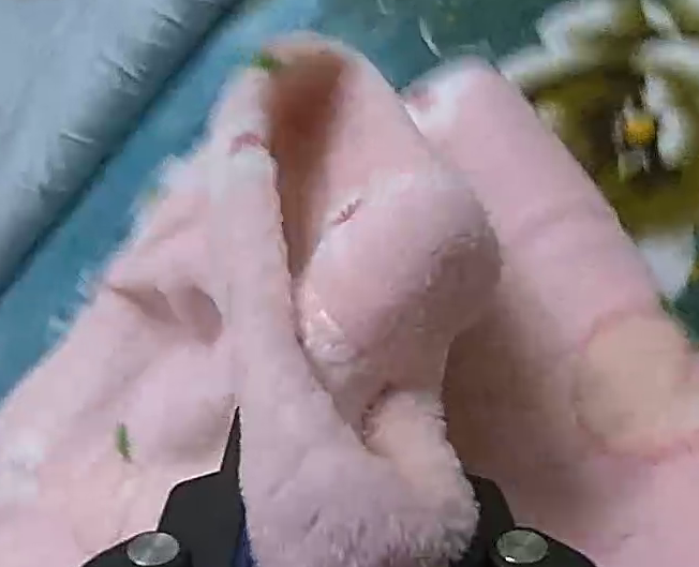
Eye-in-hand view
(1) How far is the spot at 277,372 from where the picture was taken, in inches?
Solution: Roughly 3.6 in from the viewpoint.
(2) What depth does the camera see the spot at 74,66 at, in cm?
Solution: Around 68.8 cm.
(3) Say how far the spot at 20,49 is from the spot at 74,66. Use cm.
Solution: roughly 62.6 cm
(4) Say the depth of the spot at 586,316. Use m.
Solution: Looks like 0.144 m.
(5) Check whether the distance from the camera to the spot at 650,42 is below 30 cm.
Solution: Yes
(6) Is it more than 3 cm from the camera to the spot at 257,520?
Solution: Yes
